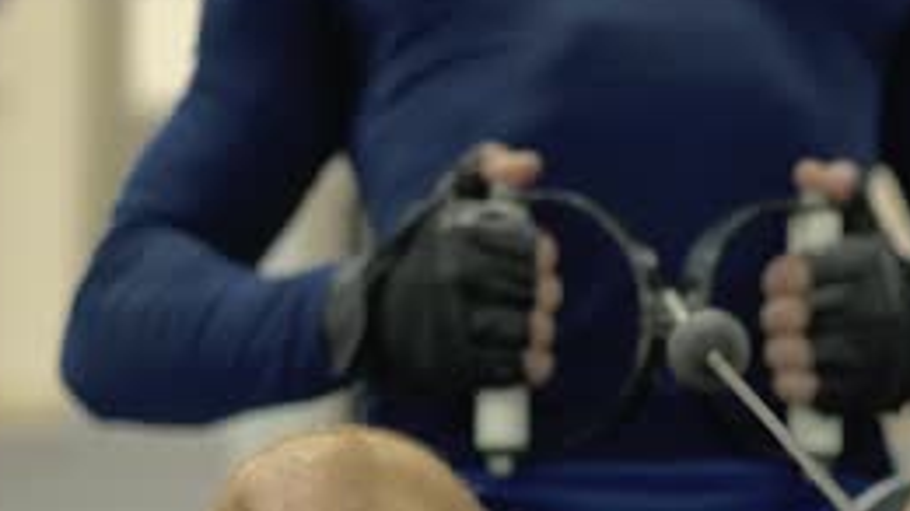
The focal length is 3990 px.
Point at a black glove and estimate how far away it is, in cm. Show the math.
Position in the image: (439, 299)
Edge pixels: (369, 383), (519, 204)
Size in pixels = √((519 − 369)² + (383 − 204)²) = 234 px
Actual size ≈ 11.3 cm
Depth = focal length × actual size / size in pixels = 3990 × 11.3 / 234 = 192.7 cm
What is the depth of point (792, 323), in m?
1.991
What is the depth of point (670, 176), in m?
2.094
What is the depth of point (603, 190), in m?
2.093
